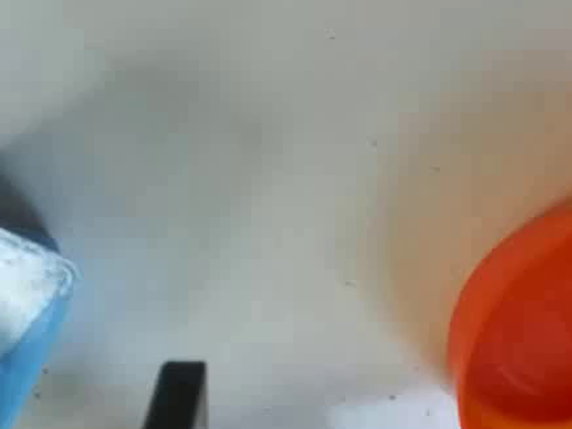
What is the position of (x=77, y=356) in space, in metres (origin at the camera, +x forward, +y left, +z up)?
(0.346, 0.076, -0.052)

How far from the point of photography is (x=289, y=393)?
0.364 metres

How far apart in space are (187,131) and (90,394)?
4.14 inches

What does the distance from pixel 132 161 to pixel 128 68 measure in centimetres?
3.1

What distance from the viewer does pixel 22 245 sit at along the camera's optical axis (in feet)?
0.948

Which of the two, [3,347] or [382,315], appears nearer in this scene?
[3,347]

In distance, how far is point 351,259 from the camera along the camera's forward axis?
1.153 ft

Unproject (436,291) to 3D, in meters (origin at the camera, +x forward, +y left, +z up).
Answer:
(0.361, -0.057, -0.029)

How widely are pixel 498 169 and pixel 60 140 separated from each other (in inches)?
6.08

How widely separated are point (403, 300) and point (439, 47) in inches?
3.67

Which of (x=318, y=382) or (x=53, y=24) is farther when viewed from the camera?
(x=318, y=382)

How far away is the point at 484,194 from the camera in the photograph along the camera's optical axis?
35.2 cm

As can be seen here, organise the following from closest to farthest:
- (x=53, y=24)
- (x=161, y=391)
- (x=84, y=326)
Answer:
1. (x=161, y=391)
2. (x=53, y=24)
3. (x=84, y=326)

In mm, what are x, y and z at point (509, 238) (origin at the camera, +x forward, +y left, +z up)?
(358, -83, -9)

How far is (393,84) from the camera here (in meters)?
0.335

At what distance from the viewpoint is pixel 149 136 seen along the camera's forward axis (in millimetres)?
328

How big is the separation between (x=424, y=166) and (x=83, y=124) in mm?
120

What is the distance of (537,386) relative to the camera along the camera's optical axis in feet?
1.240

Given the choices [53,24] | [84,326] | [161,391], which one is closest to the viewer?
[161,391]

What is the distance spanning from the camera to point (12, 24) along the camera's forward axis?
311 mm

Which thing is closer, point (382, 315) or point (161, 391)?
point (161, 391)

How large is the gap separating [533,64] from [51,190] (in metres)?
0.172

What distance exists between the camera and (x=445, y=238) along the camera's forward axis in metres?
0.355
